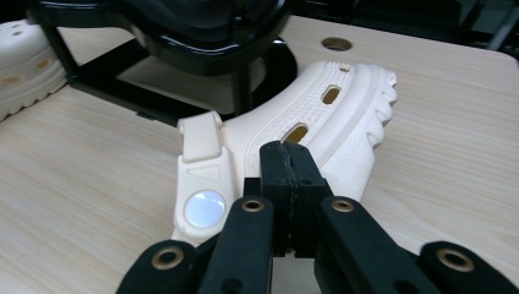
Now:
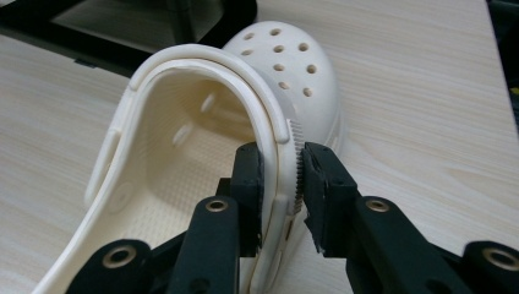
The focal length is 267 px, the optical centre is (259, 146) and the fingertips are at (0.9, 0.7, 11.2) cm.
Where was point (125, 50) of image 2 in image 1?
[181, 106]
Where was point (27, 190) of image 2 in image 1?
[96, 235]
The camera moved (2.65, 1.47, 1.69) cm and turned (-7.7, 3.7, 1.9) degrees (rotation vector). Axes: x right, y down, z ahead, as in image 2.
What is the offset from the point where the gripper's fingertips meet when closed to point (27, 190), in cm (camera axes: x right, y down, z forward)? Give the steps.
Same point in image 1: (96, 235)
Lens distortion: small
Corrected for the turn = (96, 235) rotated by (7.7, -3.7, -1.9) degrees = (80, 205)
Parallax in x = 80 - 27 = 53 px
Pixels from centre = 80 - 259 = -179 px
Depth = (focal length · move right - pixels from centre · move ahead) / parallax = (267 · 2.65 - (-179) · 1.69) / 53 = (707.55 - (-302.51)) / 53 = 1010.06 / 53 = 19.1 cm
Right of the camera = (x - centre x) · depth / focal length = (27 - 259) · 19.1 / 267 = -16.6 cm
Down from the camera = (y - centre y) · depth / focal length = (190 - 146) · 19.1 / 267 = 3.1 cm
From the fingertips = (right, down, depth) - fingertips = (-16.6, 3.1, 19.1) - (0.9, 0.7, 11.2) = (-17.5, 2.4, 7.9) cm
Is that point where the fingertips would close? no
